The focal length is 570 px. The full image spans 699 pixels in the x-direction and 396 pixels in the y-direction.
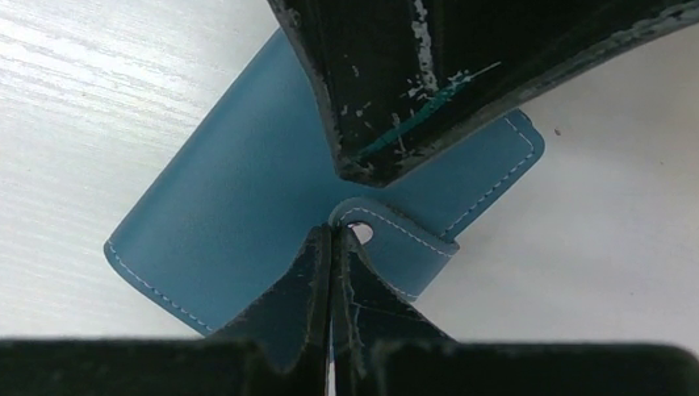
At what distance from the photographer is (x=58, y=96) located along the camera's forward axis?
0.15m

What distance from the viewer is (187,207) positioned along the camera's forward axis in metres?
0.15

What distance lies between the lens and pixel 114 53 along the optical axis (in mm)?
153

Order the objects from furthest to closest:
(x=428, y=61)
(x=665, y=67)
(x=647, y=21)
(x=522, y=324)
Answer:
(x=522, y=324) → (x=665, y=67) → (x=428, y=61) → (x=647, y=21)

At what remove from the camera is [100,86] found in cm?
15.5

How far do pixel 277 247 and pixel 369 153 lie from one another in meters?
0.05

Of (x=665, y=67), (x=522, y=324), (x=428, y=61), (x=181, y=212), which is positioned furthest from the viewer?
(x=522, y=324)

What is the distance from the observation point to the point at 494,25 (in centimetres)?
8.5

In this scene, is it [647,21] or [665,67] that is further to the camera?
[665,67]

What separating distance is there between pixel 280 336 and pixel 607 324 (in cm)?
15.9

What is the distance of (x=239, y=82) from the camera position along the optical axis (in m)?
0.15

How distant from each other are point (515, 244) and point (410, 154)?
0.09m

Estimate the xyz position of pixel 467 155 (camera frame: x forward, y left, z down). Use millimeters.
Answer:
(153, -32, -11)

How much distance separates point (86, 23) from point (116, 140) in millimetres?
33

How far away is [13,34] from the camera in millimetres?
148

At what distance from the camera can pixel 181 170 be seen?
0.15 meters

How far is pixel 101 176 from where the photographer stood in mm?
163

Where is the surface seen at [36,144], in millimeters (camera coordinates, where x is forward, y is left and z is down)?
(158, 89, -15)

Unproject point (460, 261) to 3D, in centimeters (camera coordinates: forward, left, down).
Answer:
(18.6, -3.6, 2.0)

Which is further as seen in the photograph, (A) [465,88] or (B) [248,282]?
(B) [248,282]

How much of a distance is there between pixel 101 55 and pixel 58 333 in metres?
0.09

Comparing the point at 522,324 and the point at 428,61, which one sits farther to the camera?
the point at 522,324

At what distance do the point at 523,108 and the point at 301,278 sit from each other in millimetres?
100
